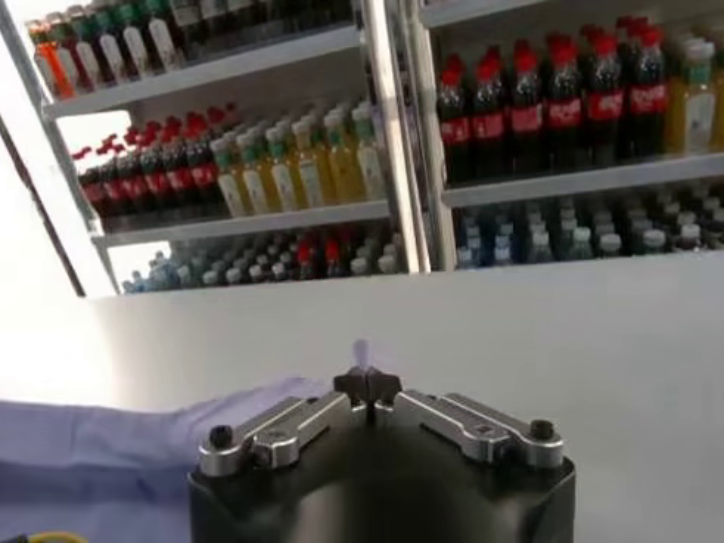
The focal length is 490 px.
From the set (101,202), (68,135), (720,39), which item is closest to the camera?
(720,39)

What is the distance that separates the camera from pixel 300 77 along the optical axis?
1358mm

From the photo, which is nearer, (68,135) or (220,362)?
(220,362)

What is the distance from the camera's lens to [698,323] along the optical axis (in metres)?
0.391

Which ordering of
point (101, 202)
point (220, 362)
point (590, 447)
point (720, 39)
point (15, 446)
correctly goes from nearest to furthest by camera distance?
point (590, 447)
point (15, 446)
point (220, 362)
point (720, 39)
point (101, 202)

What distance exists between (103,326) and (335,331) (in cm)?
33.4

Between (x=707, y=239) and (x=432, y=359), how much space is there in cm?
84.3

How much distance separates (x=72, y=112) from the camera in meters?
1.233

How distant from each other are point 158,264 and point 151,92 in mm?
557

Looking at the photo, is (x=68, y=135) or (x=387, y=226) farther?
(x=68, y=135)

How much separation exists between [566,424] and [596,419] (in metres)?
0.019

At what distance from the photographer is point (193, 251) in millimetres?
1456

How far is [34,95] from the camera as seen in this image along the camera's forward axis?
1.952 meters

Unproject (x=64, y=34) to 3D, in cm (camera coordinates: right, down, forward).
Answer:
(-72.2, -57.3, 117.1)

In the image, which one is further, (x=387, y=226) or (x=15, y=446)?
(x=387, y=226)

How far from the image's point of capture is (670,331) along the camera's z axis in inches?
15.33

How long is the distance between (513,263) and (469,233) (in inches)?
5.62

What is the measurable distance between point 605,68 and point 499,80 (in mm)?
188

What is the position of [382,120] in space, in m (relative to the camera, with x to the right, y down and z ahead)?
(0.038, -0.282, 0.918)

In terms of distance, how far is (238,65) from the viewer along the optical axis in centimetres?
104.9

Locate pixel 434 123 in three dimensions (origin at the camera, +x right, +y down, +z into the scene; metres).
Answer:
(0.152, -0.311, 1.034)

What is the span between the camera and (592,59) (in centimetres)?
91.5

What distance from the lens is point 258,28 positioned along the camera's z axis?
3.481ft
